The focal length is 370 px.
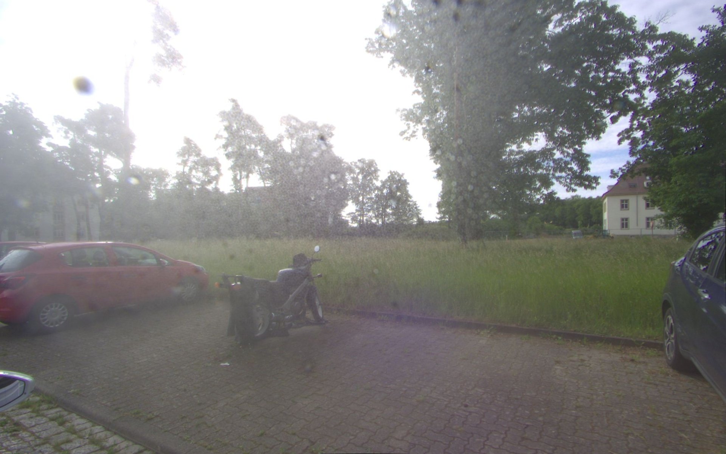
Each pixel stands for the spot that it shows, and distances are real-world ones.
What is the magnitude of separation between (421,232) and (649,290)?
6869 cm

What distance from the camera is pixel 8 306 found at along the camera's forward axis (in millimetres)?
5905

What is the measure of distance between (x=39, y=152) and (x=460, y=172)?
53.9m

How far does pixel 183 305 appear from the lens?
27.3ft

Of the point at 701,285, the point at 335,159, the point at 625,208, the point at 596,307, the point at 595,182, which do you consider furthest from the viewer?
the point at 625,208

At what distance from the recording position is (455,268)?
702cm

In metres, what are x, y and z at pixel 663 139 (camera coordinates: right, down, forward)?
(32.73, -9.95, 40.48)

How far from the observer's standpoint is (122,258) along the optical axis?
864cm

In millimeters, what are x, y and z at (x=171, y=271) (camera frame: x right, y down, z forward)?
(-4178, 790, 8095)

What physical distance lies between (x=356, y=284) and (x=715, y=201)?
40923mm

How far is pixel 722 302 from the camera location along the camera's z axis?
2.76 meters

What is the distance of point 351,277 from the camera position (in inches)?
309

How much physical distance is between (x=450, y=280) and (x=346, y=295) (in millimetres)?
2113

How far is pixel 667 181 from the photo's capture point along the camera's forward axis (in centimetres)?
3997

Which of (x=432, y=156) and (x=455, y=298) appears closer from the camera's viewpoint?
(x=455, y=298)

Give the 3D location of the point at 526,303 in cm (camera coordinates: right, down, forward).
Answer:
(267, 109, 606)

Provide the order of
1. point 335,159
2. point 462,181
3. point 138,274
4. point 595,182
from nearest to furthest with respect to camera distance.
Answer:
1. point 138,274
2. point 462,181
3. point 595,182
4. point 335,159

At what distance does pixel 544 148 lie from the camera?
25542mm

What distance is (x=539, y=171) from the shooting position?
2646cm

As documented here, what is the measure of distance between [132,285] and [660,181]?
5421cm

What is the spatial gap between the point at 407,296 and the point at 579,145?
2230 centimetres

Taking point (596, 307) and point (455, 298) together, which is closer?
point (596, 307)

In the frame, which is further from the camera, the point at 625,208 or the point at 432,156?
the point at 625,208
